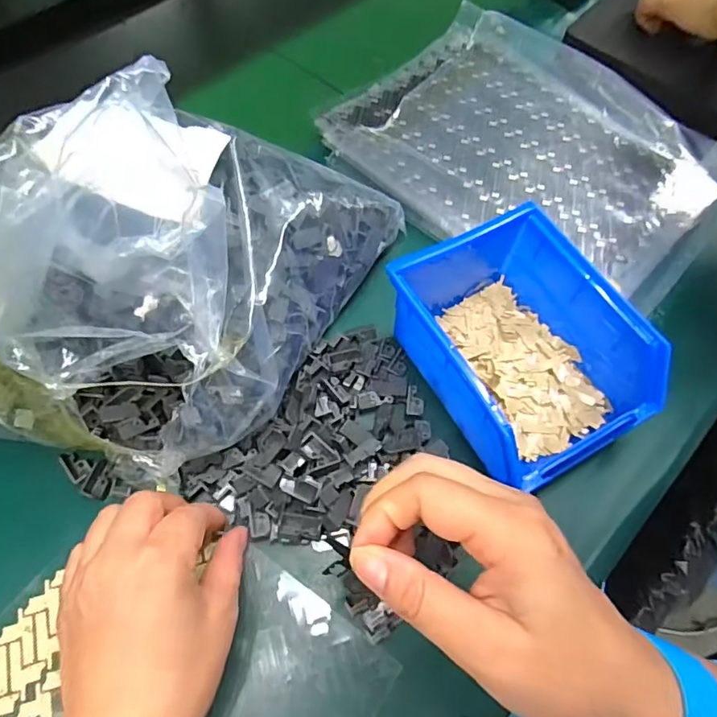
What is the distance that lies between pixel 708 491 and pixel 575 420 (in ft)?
0.813

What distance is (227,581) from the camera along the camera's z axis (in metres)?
0.249

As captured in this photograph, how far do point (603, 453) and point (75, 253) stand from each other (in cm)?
31.1

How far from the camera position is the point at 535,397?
328 mm

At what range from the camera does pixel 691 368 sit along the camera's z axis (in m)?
0.359

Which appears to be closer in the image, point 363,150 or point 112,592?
point 112,592

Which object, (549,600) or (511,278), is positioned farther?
(511,278)

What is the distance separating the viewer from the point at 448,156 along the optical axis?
0.417 m

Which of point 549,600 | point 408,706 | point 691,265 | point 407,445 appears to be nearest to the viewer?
point 549,600

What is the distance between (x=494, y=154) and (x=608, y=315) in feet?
0.605

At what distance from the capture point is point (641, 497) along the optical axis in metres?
0.309

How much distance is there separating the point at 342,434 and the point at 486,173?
0.786 ft

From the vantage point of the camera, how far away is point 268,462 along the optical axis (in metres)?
0.297

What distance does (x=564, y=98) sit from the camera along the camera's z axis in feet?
1.499

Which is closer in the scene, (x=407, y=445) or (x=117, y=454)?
(x=117, y=454)

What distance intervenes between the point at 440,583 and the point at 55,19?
0.637 metres

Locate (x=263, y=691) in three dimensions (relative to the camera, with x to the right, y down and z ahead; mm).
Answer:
(-48, 168, 264)

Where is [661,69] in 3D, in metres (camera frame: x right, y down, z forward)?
(0.256, -0.244, 0.455)

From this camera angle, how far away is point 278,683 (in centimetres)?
26.6

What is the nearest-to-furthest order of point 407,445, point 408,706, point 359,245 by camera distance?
1. point 408,706
2. point 407,445
3. point 359,245

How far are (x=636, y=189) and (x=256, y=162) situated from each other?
11.45 inches

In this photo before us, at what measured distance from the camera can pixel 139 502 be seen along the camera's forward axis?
25.4 cm

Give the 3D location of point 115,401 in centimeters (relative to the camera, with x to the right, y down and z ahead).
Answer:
(-13.4, 2.3, 28.8)
